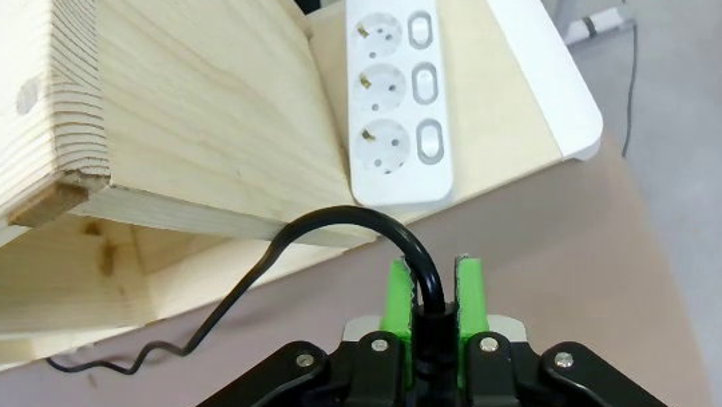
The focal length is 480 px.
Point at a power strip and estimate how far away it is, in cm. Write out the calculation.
Pixel: (401, 155)
Endpoints: (349, 95), (445, 87)
Size in pixels = √((445 − 349)² + (95 − 87)²) = 96 px
Actual size ≈ 7.0 cm
Distance from the camera = focal length × actual size ÷ size in pixels = 480 × 7.0 ÷ 96 = 35.0 cm
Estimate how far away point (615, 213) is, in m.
0.384
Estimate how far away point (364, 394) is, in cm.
8.5
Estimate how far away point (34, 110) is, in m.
0.078
